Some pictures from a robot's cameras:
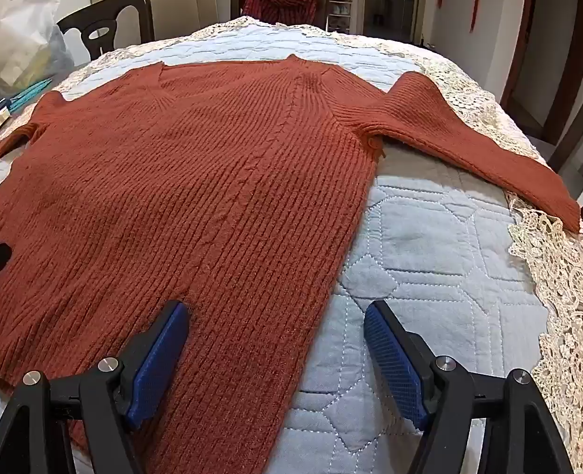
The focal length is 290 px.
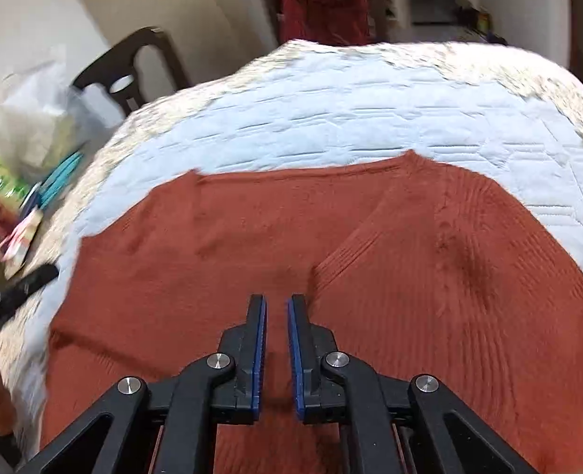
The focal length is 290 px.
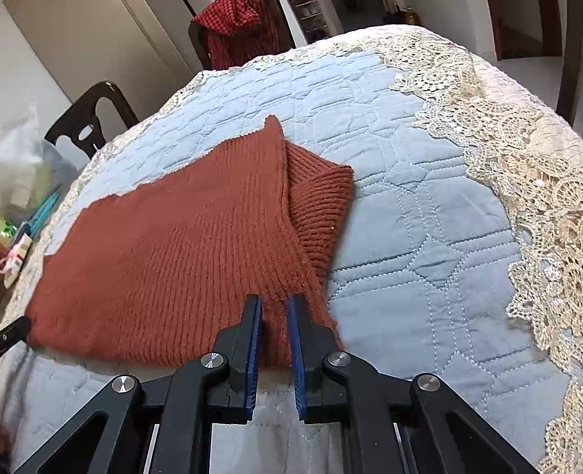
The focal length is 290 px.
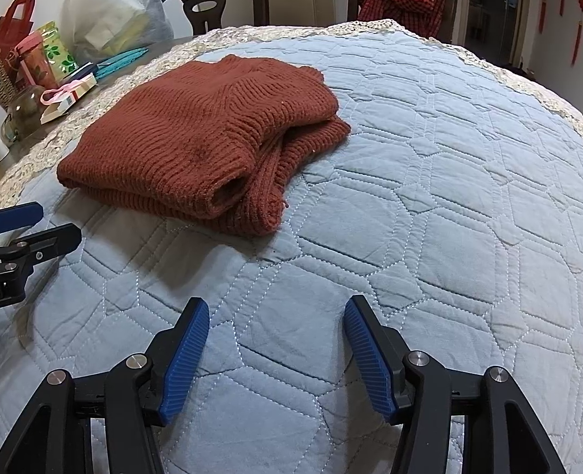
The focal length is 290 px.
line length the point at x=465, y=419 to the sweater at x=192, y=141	169 mm
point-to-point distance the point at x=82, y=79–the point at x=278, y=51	393 mm
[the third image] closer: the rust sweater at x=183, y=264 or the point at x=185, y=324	The point at x=185, y=324
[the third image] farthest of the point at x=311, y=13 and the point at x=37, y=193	The point at x=311, y=13
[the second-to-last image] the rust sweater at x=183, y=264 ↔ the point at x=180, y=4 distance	1382 mm
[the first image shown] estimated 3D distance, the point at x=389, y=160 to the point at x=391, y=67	222 mm
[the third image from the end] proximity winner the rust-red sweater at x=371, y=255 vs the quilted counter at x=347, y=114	The rust-red sweater
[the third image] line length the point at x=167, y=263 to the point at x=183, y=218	42 mm
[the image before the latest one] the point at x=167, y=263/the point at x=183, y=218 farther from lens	The point at x=183, y=218
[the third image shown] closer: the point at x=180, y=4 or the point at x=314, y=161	The point at x=314, y=161
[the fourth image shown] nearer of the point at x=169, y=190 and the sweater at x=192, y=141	The point at x=169, y=190
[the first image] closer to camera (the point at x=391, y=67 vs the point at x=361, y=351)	The point at x=361, y=351
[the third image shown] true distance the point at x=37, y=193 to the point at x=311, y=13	2851 mm
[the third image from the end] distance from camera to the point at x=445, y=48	272 mm
